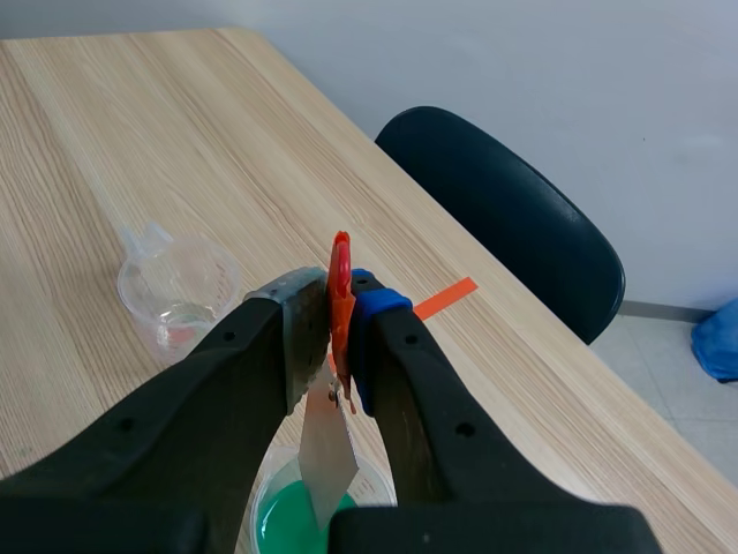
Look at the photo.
<question>camera to pixel (354,147) longer than camera to pixel (155,167)?</question>
<answer>yes</answer>
<question>depth check: pixel (668,342) vs pixel (97,53), which is farther</question>
<answer>pixel (668,342)</answer>
<question>Range to pixel (279,115)? In cm, please. No need to be exact.</question>
<answer>68 cm</answer>
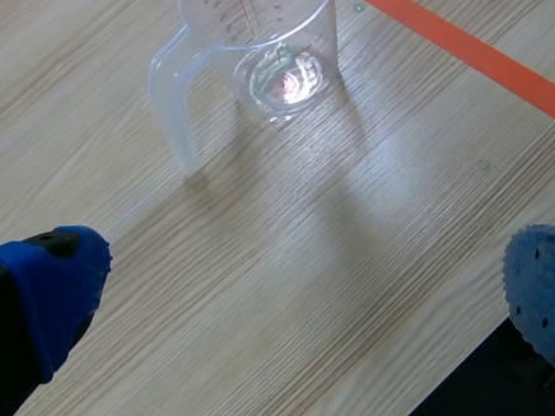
<question>camera to pixel (495,19) longer than camera to pixel (99,33)?</question>
<answer>no</answer>
<question>depth check: pixel (52,173) vs pixel (23,51), which is farther</question>
<answer>pixel (23,51)</answer>
<question>Range to pixel (51,93)? In cm, please. No need to be exact.</question>
<answer>41 cm</answer>
